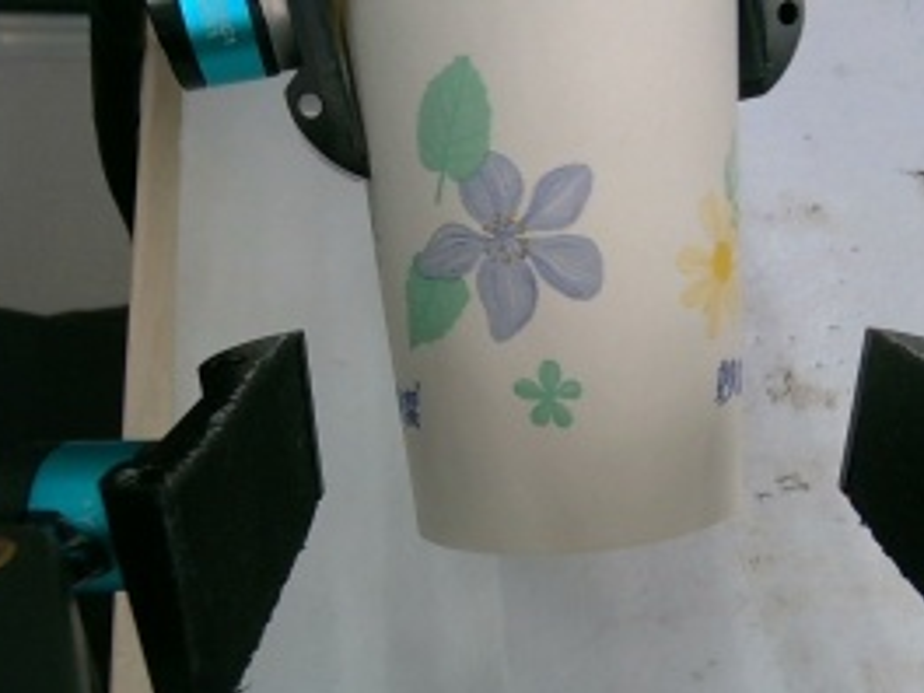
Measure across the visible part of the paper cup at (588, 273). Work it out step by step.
True size ≈ 5.1 cm
Edges: (383, 277), (737, 271)
Size in pixels = √((737 - 383)² + (277 - 271)²) = 354 px
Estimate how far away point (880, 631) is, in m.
0.190
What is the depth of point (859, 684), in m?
0.183
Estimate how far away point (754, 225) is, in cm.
25.5
